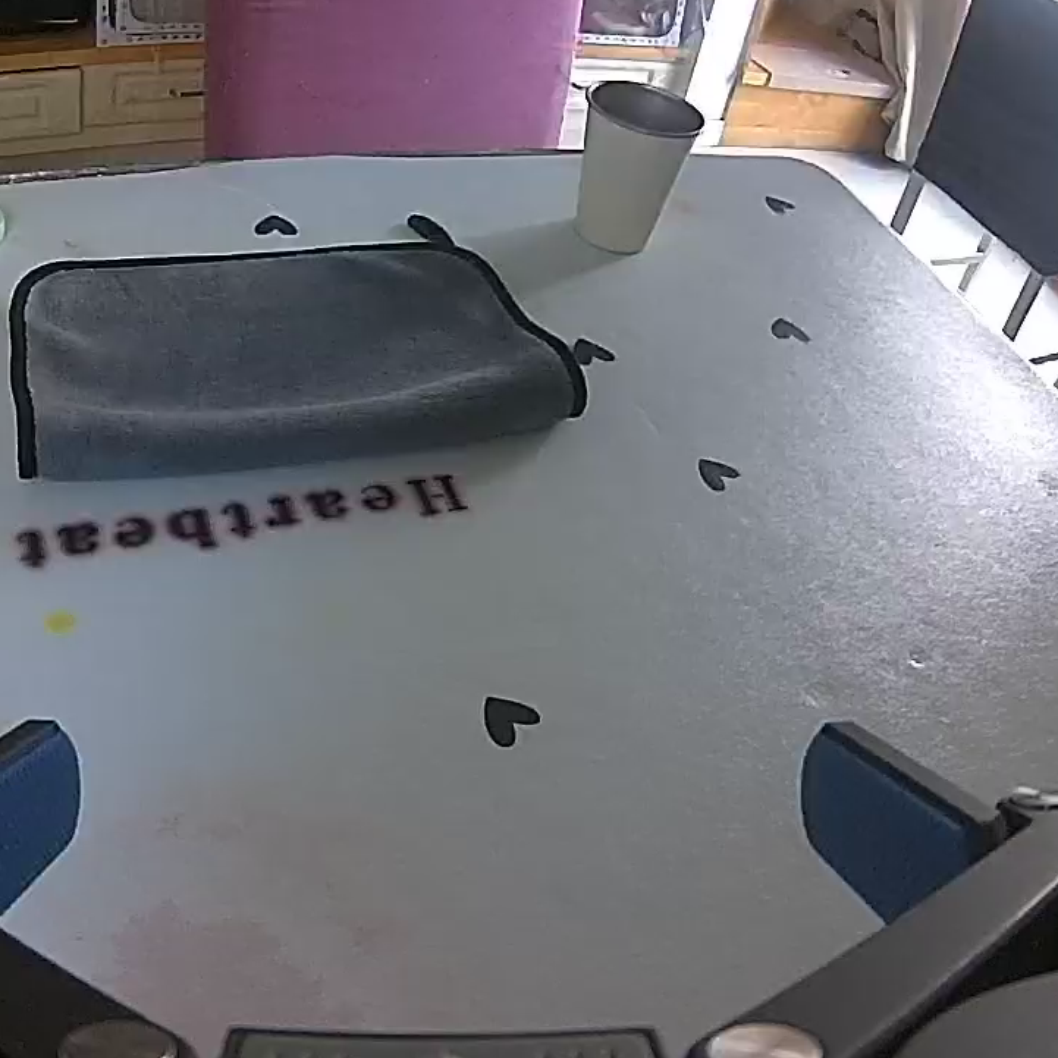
Would tapping the grey towel at 235,363 from the left move it closer to the middle of the image?
A) yes
B) no
Answer:
A) yes
Splitting the image down the middle, would the left piece hold less or more of the grey towel at 235,363 than the right piece?
A) less
B) more
Answer:
B) more
